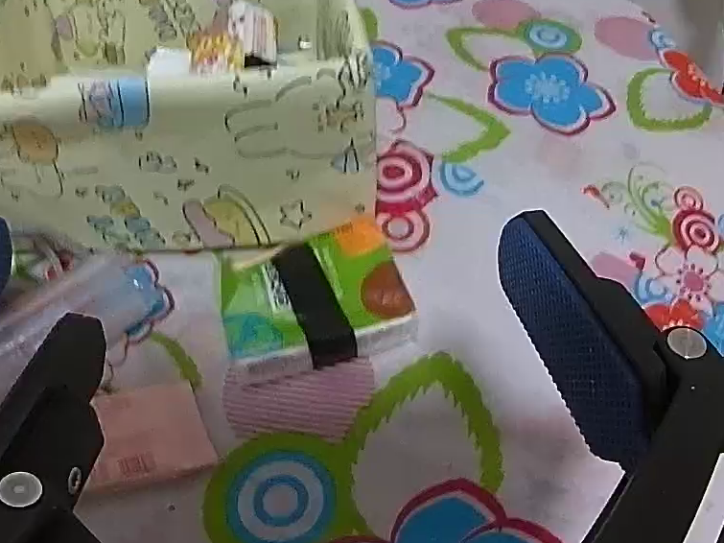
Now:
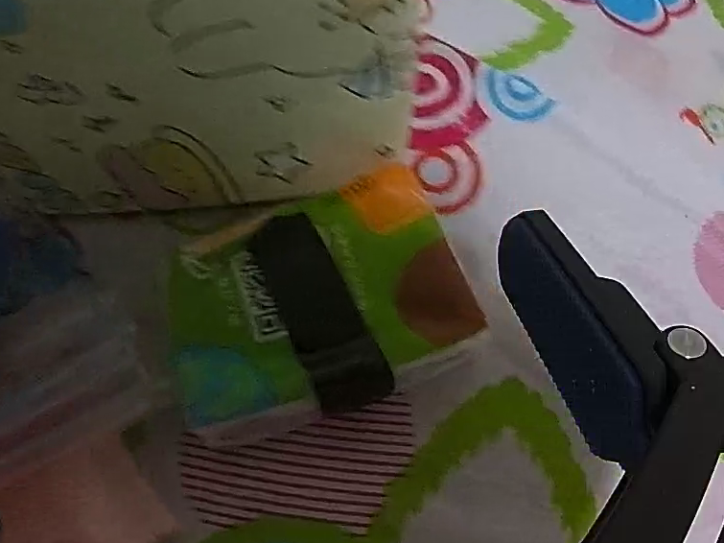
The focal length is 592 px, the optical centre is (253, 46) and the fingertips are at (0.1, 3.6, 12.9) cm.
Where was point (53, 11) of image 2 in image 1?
[167, 114]
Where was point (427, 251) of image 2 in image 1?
[381, 268]
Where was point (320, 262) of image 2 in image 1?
[314, 270]
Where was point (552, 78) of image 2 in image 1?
[487, 166]
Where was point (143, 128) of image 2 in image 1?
[212, 188]
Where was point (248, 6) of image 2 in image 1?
[277, 116]
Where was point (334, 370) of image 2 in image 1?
[321, 337]
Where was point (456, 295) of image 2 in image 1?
[398, 292]
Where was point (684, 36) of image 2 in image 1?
[599, 134]
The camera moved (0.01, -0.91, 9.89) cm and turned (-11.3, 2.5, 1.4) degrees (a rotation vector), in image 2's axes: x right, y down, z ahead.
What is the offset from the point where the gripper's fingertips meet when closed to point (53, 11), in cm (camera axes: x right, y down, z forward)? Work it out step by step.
In image 1: (167, 114)
Lens distortion: too large to triangulate
Depth by eye: about 11.5 cm
Right of the camera: about -4.1 cm
Down from the camera: about -0.7 cm
From the fingertips = (right, down, depth) - fingertips = (-4.1, -0.7, 11.5) - (0.1, 3.6, 12.9) = (-4.2, -4.3, -1.4) cm
Between the fingers? no
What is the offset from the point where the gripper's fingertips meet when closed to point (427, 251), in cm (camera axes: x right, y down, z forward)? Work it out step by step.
In image 1: (381, 268)
Lens distortion: significant, but it mostly cancels in the depth
Corrected for the turn = (381, 268) rotated by (11.3, -2.5, -1.4) degrees = (352, 139)
Parallax in y = 139 - 251 = -112 px
Pixels from centre = 139 - 46 = 93 px
Depth = (focal length * move down - pixels from centre * move ahead) / parallax = (592 * (-0.91) - 93 * 9.89) / (-112) = (-538.72 - 919.77) / (-112) = -1458.49 / (-112) = 13.0 cm
Right of the camera: about 4.1 cm
Down from the camera: about 4.9 cm
From the fingertips = (right, down, depth) - fingertips = (4.1, 4.9, 13.0) - (0.1, 3.6, 12.9) = (4.0, 1.3, 0.1) cm
Between the fingers? maybe
